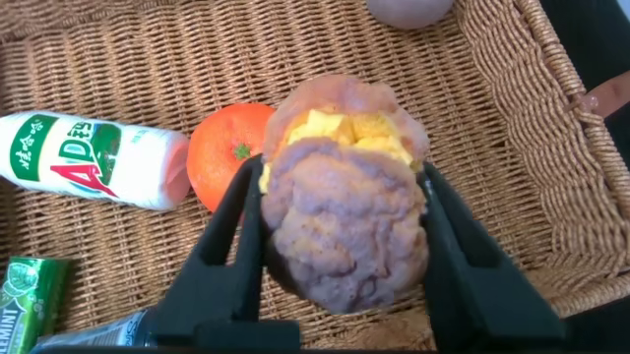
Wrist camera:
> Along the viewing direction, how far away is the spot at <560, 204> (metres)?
0.220m
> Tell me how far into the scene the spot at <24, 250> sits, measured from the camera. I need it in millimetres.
222mm
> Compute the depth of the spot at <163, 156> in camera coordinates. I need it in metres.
0.186m
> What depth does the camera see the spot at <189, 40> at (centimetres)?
25.8cm
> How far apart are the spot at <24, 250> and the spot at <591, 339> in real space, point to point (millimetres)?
398mm
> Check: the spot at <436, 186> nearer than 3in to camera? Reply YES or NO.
NO
